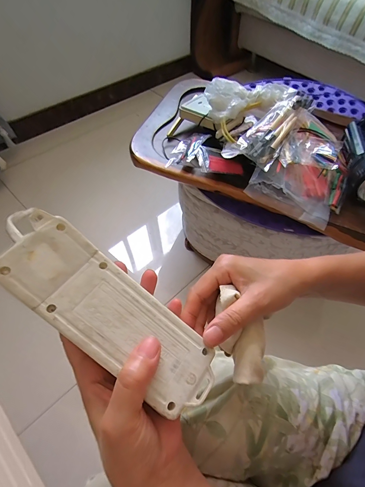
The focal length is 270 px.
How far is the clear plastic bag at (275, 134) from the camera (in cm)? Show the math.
Edges: (299, 91), (251, 160)
Real size ≈ 16.7 cm
Size in pixels = sqrt((299 - 251)^2 + (160 - 91)^2) = 84 px
Distance = focal length * real size / size in pixels = 270 * 16.7 / 84 = 53.7 cm
